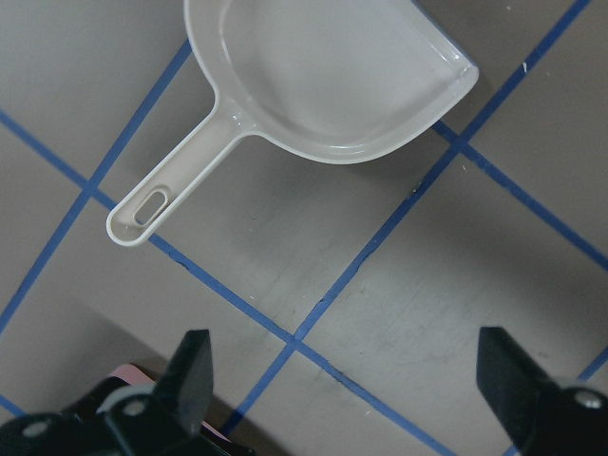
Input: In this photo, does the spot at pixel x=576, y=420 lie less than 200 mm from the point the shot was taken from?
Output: Yes
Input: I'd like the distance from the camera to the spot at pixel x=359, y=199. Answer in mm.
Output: Its depth is about 399 mm.
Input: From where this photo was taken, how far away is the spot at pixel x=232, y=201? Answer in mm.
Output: Looks like 404 mm.
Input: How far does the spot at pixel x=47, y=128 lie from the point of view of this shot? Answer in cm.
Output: I'd estimate 40.0 cm.
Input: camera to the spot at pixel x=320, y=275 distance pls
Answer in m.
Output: The depth is 0.412 m.
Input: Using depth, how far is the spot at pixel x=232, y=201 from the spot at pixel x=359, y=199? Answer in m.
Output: Around 0.115 m.
